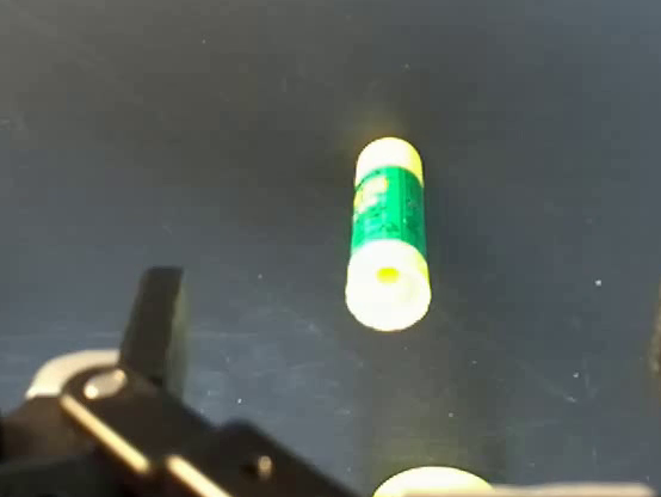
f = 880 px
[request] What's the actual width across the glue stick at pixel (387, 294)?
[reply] 2.8 centimeters
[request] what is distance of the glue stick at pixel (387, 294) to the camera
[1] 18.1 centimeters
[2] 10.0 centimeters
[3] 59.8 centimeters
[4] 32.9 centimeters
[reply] 4
